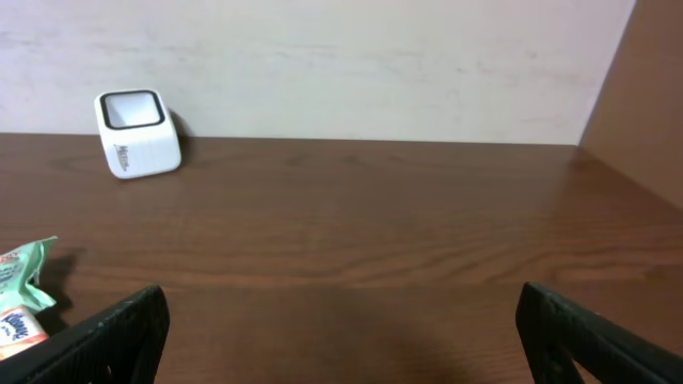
[INFO] the scanner at (137, 132) horizontal side vs hand: left
[INFO] remaining TCP advance to the scanner at (137, 132) (mm): 360
[INFO] the wipes pack at (21, 267) left-right relation to gripper: left
[INFO] the wipes pack at (21, 267) depth (from camera) (mm): 273
